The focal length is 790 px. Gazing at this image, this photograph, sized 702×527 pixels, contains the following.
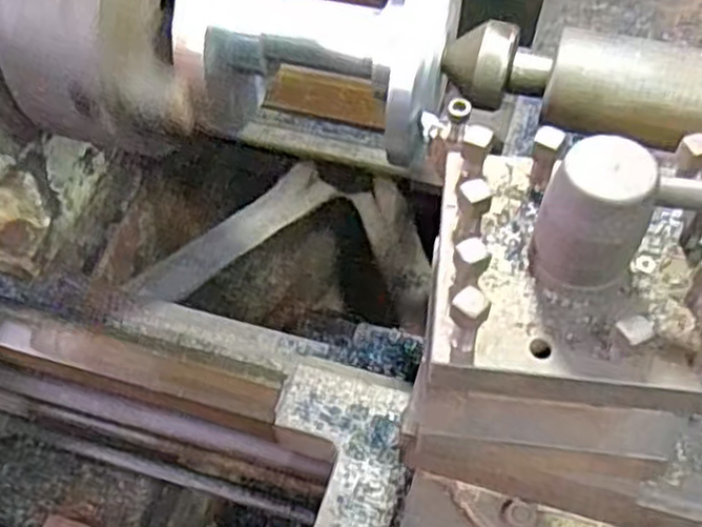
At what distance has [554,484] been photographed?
0.47 m

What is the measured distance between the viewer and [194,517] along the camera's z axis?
128.0cm

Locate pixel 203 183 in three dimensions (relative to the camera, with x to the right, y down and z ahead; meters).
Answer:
(-0.194, -0.103, 1.037)

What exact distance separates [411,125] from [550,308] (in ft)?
0.64

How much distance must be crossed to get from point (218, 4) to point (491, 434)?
0.33 meters

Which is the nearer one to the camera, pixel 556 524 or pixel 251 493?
pixel 556 524

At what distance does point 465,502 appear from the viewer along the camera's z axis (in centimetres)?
51.1

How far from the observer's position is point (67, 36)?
0.53 meters

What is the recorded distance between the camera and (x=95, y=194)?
2.687ft

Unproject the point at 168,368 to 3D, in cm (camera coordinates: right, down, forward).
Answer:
(-16.2, 9.4, 69.0)

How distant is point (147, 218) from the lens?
0.96 metres

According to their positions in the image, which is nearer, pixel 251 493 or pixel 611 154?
pixel 611 154

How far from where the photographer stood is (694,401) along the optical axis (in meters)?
0.37

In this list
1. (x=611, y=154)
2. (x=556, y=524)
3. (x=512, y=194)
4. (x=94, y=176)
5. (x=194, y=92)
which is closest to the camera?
(x=611, y=154)

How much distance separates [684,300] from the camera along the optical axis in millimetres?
397

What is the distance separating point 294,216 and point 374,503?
42.1cm

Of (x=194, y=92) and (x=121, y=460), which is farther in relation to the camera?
(x=121, y=460)

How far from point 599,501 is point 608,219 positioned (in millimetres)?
200

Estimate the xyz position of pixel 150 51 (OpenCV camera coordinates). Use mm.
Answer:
(-143, -150, 568)

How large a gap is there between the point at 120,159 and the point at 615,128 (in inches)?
20.78

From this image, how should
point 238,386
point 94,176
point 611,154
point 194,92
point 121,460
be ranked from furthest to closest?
point 121,460 → point 94,176 → point 238,386 → point 194,92 → point 611,154

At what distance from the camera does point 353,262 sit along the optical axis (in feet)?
3.65

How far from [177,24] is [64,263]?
34.7 cm
